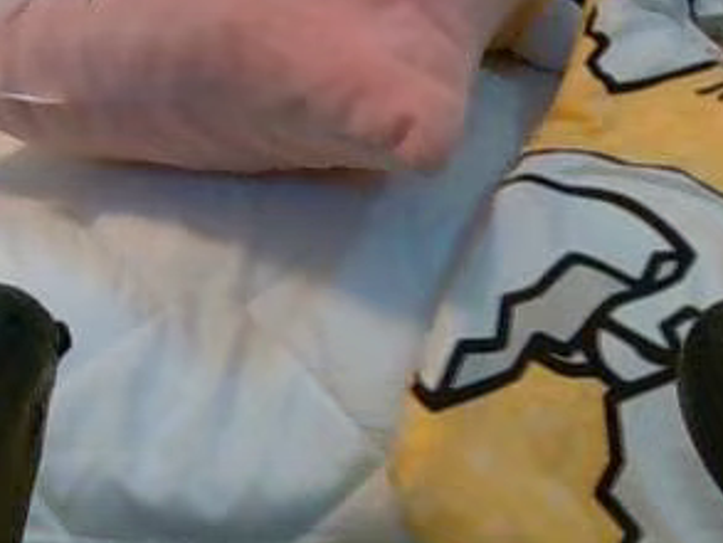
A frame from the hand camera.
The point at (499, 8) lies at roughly 455 mm from the camera.
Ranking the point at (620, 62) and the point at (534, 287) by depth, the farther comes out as the point at (620, 62).
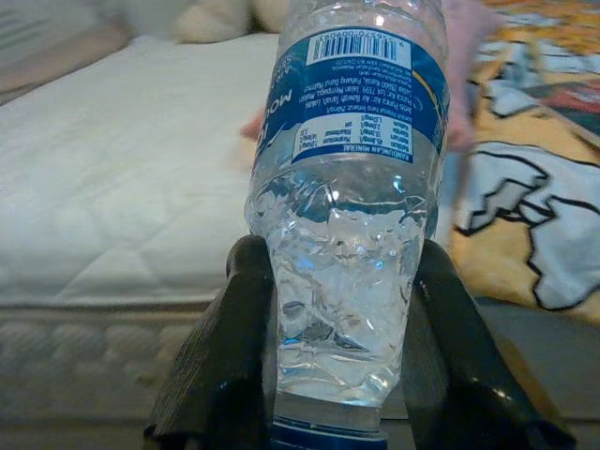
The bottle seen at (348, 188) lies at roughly 86 mm from the camera.
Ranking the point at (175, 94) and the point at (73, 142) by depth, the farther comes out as the point at (175, 94).
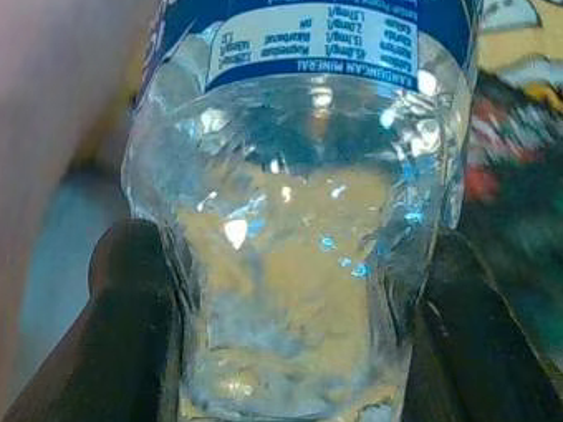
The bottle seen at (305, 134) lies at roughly 92 mm from the camera.
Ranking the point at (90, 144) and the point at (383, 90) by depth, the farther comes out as the point at (90, 144).
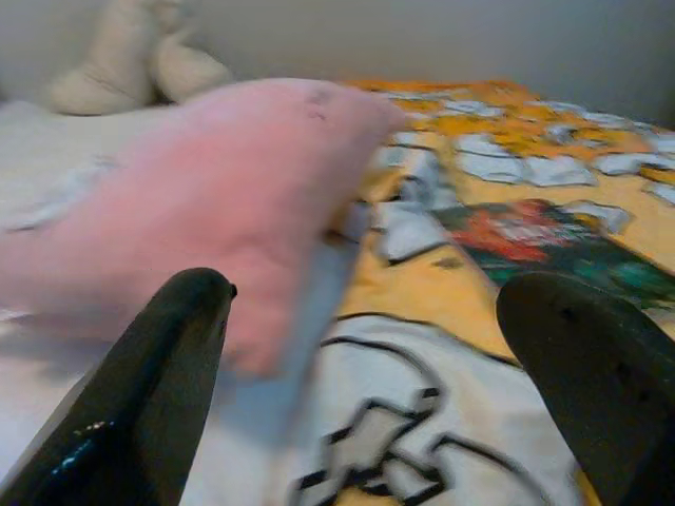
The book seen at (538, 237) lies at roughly 396 mm from the camera.
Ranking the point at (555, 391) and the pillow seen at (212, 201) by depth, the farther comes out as the pillow seen at (212, 201).
